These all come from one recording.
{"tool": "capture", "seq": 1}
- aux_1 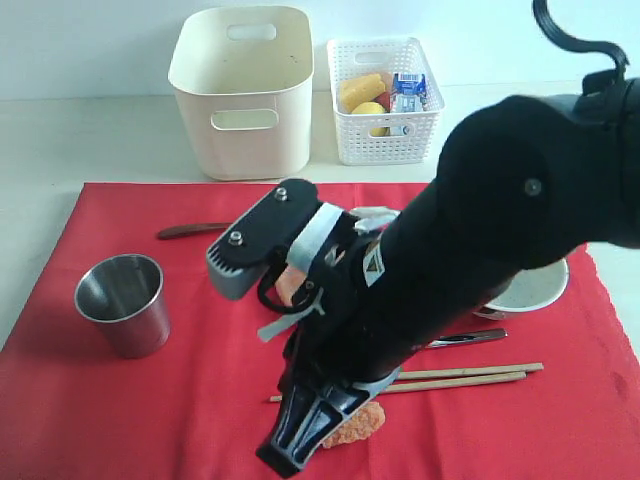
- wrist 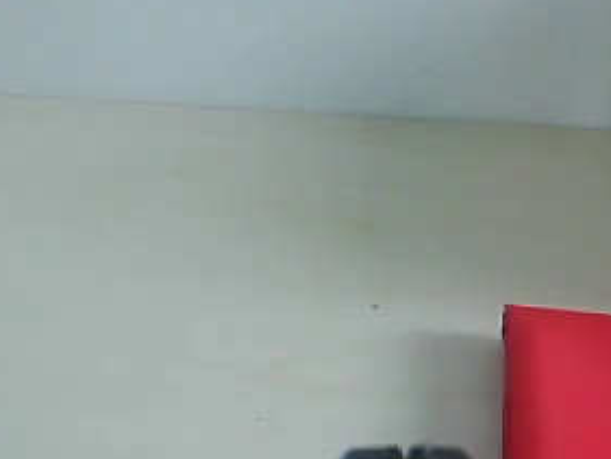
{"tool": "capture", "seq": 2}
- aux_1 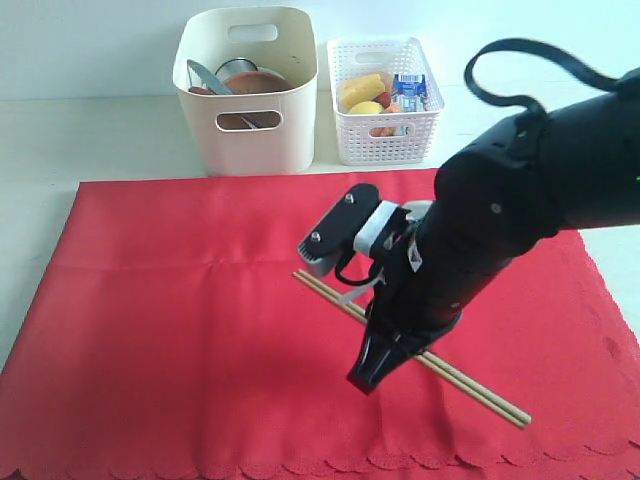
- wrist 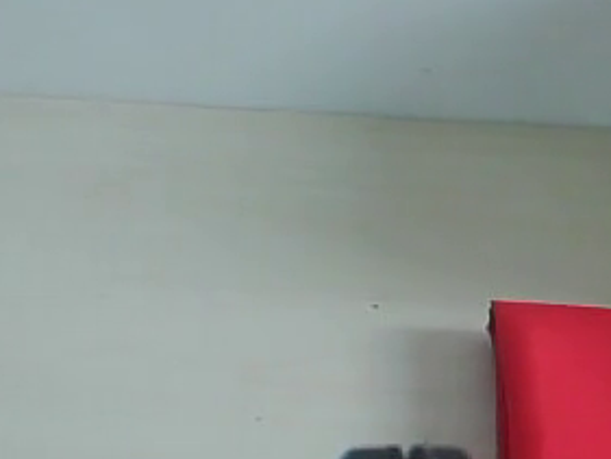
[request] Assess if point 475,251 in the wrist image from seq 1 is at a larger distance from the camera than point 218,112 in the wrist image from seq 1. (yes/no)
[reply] no
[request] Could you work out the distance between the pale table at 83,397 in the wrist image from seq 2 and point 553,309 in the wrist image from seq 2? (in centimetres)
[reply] 20.6cm
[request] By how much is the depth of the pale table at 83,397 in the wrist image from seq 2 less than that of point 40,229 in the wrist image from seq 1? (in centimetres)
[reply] 13.6cm
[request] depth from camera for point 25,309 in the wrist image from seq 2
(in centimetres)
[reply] 51.2cm
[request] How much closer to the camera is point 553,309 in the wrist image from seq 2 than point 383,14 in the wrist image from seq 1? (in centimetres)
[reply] 21.5cm
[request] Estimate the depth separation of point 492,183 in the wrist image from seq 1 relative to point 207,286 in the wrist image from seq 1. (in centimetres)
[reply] 9.8cm
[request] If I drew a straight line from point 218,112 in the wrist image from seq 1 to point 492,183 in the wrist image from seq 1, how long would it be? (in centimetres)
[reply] 19.9cm
